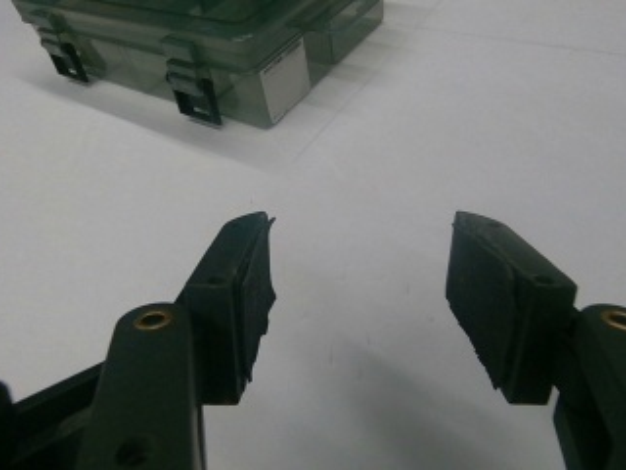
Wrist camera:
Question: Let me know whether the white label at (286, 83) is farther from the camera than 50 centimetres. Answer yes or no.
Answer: No.

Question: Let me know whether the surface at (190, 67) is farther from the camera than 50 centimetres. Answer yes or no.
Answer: No.

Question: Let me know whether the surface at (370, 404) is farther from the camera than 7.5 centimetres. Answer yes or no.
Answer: Yes.

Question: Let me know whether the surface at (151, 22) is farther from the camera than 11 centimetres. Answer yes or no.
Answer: Yes.

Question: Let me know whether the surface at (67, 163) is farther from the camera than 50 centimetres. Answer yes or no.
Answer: No.

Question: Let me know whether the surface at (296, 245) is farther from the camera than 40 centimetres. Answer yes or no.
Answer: No.

